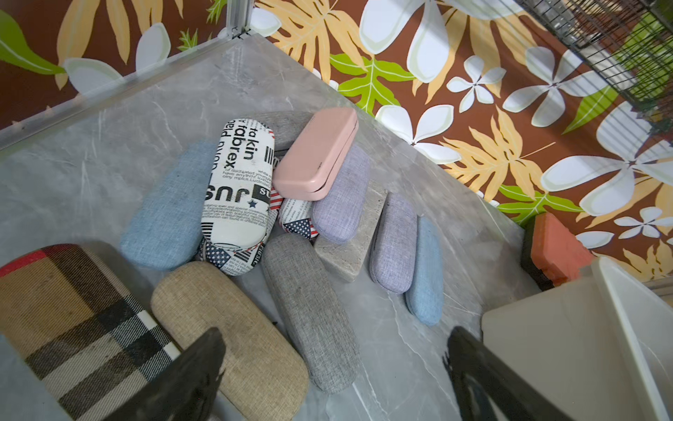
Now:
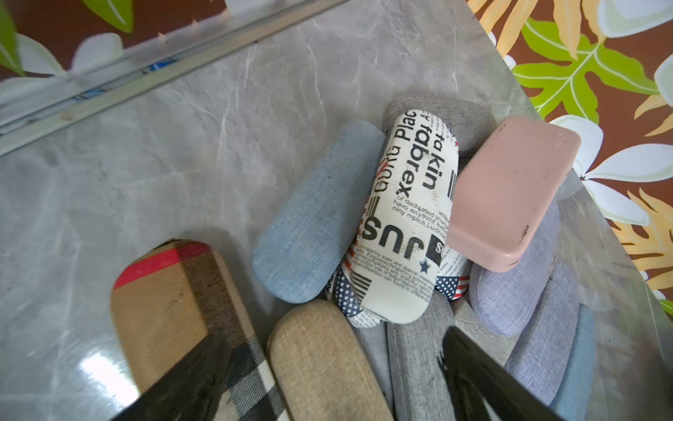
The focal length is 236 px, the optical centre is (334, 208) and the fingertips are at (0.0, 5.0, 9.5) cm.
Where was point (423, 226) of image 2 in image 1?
[247, 181]
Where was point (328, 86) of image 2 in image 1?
[178, 125]
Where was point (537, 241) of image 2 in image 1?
[348, 176]
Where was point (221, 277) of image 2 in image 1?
[90, 260]
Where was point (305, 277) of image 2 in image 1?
[170, 244]
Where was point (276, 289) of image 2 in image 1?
[146, 260]
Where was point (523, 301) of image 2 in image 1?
[346, 213]
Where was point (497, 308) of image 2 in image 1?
[329, 222]
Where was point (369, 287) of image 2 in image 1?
[213, 227]
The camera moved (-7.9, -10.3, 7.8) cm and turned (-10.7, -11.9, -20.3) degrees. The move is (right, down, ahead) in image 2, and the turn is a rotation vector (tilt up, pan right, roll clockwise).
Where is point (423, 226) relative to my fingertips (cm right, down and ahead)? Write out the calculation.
Match in image 1: (247, 181)
Lens distortion: small
With the camera's turn undone = (247, 181) rotated by (10.7, 11.9, 20.3) degrees = (318, 118)
Shift in y = 118 - 226 = -108 px
Pixels from centre = 118 - 208 = -90 px
Depth = (focal length * move down - pixels from centre * move ahead) / shift = (236 * (-10.3) - (-90) * 7.8) / (-108) = (-2430.8 - (-702)) / (-108) = -1728.8 / (-108) = 16.0 cm
Right of the camera = (x - centre x) * depth / focal length = (423 - 334) * 16.0 / 236 = 6.0 cm
Down from the camera = (y - centre y) * depth / focal length = (226 - 208) * 16.0 / 236 = 1.2 cm
Offset = (right, down, depth) - fingertips = (6.0, 1.2, 16.0) - (0.0, 5.0, 9.5) = (6.0, -3.8, 6.5) cm
Between the fingers? no
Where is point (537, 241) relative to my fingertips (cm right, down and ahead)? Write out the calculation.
Match in image 1: (348, 176)
Lens distortion: small
With the camera's turn undone = (348, 176) rotated by (10.7, 11.9, 20.3) degrees = (419, 145)
Shift in x = 419 - 537 = -118 px
Pixels from centre = 419 - 334 = 85 px
Depth = (focal length * move right - pixels from centre * move ahead) / shift = (236 * (-7.9) - 85 * 7.8) / (-118) = (-1864.4 - 663) / (-118) = -2527.4 / (-118) = 21.4 cm
Right of the camera ≈ 18.4 cm
Down from the camera ≈ 2.8 cm
Offset = (right, down, depth) - fingertips = (18.4, 2.8, 21.4) - (0.0, 5.0, 9.5) = (18.4, -2.2, 11.9) cm
Between the fingers? no
